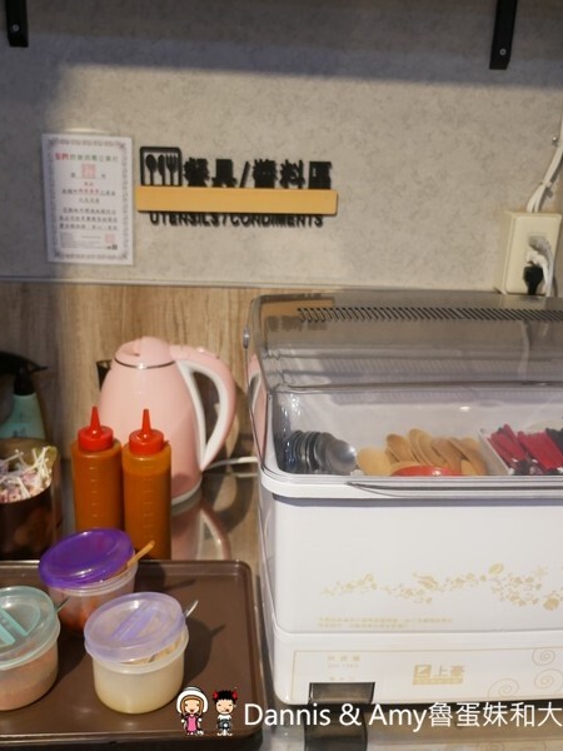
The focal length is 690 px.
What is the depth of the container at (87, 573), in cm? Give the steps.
Endpoints: (45, 590), (134, 546)
True size ≈ 12.1 cm
Size in pixels = √((134 - 45)² + (590 - 546)²) = 99 px
Depth = focal length · true size / size in pixels = 690 · 12.1 / 99 = 84.3 cm
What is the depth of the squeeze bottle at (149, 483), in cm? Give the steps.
Endpoints: (146, 409), (146, 556)
True size ≈ 19.8 cm
Size in pixels = 556 - 409 = 147 px
Depth = focal length · true size / size in pixels = 690 · 19.8 / 147 = 92.9 cm
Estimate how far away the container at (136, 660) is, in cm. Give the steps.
Endpoints: (136, 592), (136, 714)
True size ≈ 13.0 cm
Size in pixels = 714 - 592 = 122 px
Depth = focal length · true size / size in pixels = 690 · 13.0 / 122 = 73.5 cm
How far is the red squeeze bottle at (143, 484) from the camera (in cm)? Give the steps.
Endpoints: (147, 409), (146, 556)
True size ≈ 19.8 cm
Size in pixels = √((147 - 146)² + (556 - 409)²) = 147 px
Depth = focal length · true size / size in pixels = 690 · 19.8 / 147 = 92.9 cm
